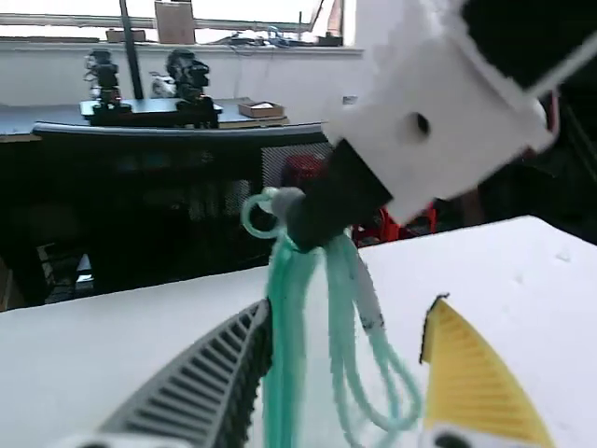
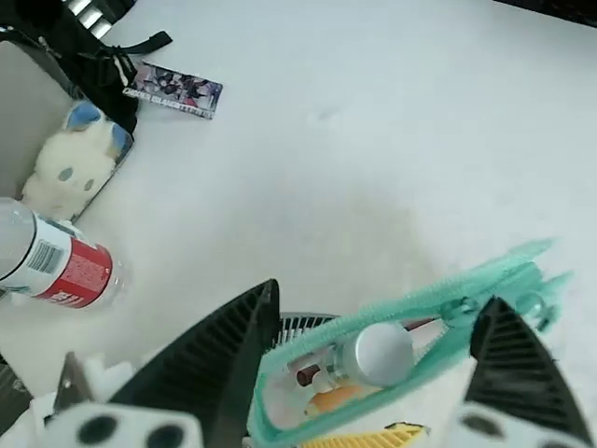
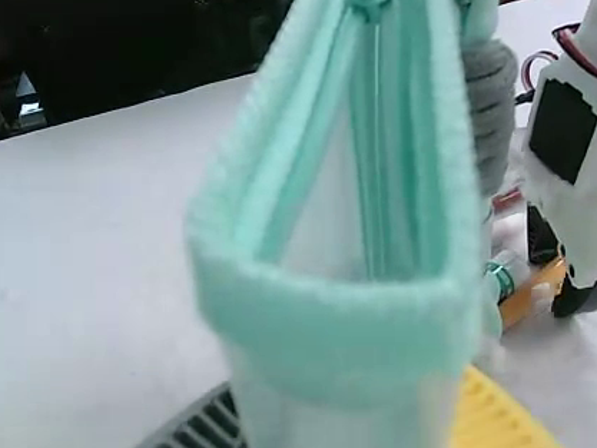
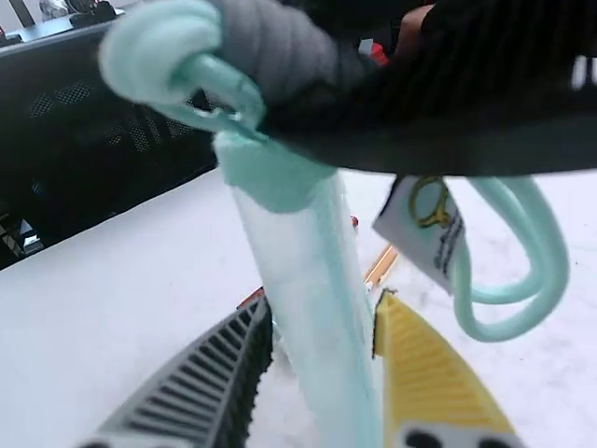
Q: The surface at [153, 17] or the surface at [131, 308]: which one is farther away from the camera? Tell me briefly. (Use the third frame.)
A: Looks like the surface at [153, 17].
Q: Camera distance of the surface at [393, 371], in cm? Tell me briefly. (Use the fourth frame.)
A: Maybe 9.9 centimetres.
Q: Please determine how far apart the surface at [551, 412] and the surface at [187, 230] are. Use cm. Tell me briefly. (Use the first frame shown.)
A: Roughly 56.3 centimetres.
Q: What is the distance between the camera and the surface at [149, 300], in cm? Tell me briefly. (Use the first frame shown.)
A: 55.5 centimetres from the camera.
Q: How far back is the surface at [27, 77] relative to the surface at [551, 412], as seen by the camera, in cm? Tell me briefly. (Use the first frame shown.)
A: That's about 142.2 centimetres.
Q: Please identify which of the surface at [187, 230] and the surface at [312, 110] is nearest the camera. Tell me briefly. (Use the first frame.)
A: Going with the surface at [187, 230].
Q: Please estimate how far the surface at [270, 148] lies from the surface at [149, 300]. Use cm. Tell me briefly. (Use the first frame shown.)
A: 28.4 centimetres
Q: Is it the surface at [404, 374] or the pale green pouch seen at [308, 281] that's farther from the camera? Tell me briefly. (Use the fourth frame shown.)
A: Looks like the pale green pouch seen at [308, 281].
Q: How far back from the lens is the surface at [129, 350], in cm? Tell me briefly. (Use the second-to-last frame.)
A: It's roughly 33.3 centimetres from the lens.
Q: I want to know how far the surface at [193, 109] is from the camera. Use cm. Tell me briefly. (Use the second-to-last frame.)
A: The camera is 49.8 centimetres from the surface at [193, 109].
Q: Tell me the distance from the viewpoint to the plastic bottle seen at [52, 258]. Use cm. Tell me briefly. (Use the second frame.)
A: Looks like 32.9 centimetres.
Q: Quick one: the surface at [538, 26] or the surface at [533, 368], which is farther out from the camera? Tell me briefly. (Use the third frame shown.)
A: The surface at [538, 26], it's more distant.
